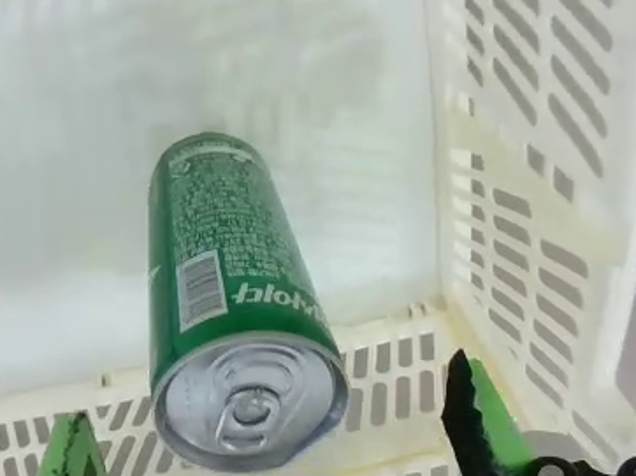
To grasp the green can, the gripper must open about 49 mm.
